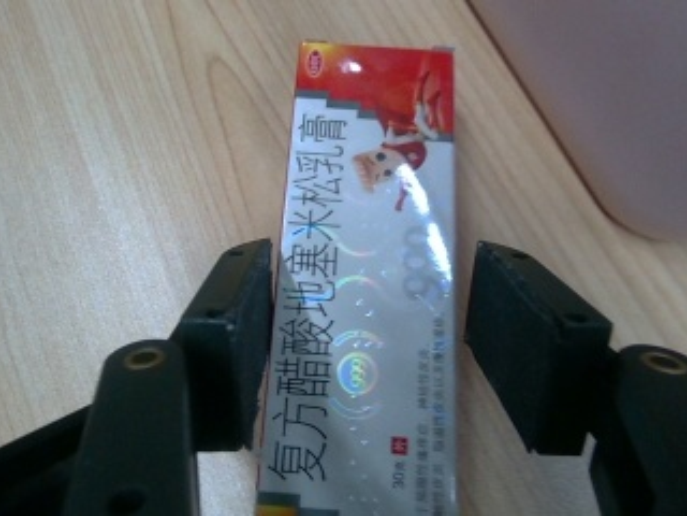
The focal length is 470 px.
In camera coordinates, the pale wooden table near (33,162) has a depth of 0.13 m.
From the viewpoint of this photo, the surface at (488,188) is 0.14 m away.
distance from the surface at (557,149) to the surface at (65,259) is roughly 0.14 m
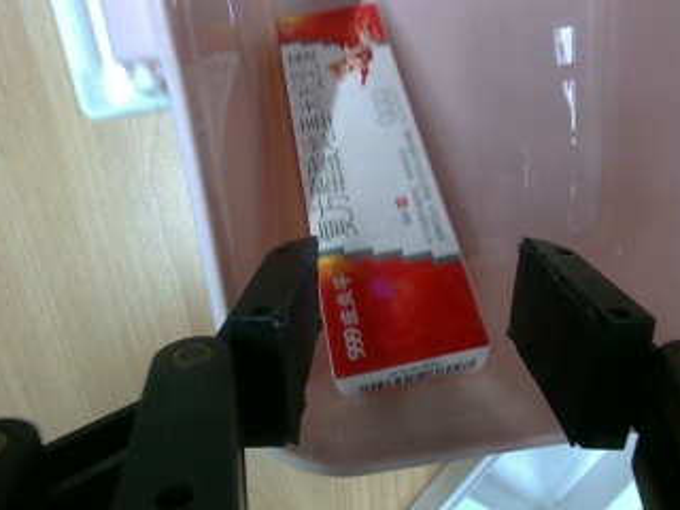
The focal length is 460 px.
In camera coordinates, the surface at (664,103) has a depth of 0.19 m.
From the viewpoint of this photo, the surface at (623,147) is 0.21 m away.
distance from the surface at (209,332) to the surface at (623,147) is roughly 0.22 m
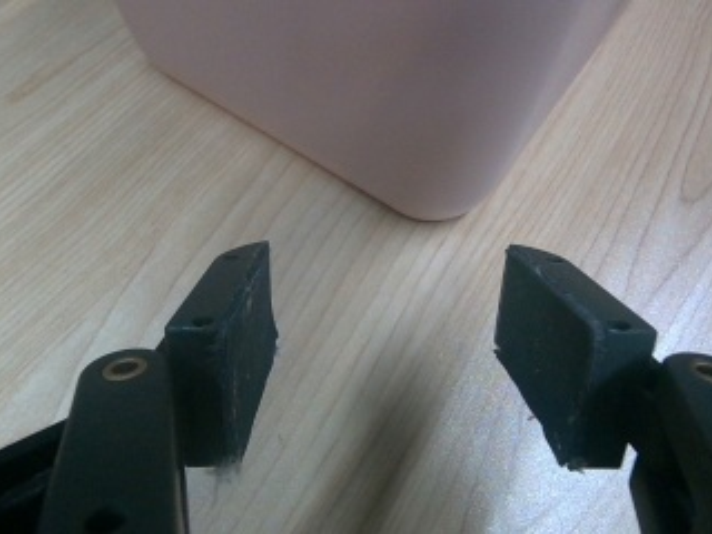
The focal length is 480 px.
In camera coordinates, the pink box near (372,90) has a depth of 0.12 m.
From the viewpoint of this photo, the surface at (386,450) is 0.13 m away.
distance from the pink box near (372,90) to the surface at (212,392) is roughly 0.08 m
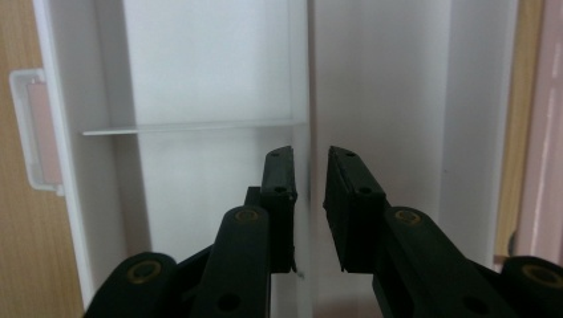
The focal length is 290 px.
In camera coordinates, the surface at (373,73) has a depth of 0.17 m.
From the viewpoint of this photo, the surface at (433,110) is 0.17 m away.
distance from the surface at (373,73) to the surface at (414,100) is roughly 0.03 m
